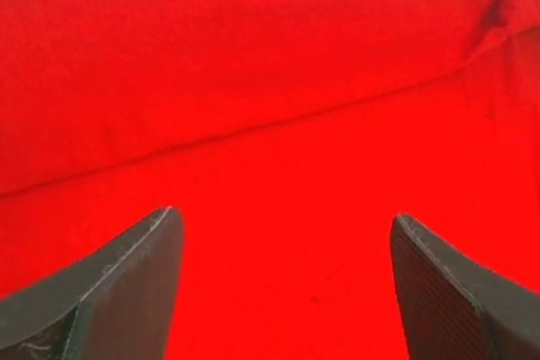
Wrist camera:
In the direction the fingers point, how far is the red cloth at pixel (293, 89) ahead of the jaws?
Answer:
around 15.6 centimetres
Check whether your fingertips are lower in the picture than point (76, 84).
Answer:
yes
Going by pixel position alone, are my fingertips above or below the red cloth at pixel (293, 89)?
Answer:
below
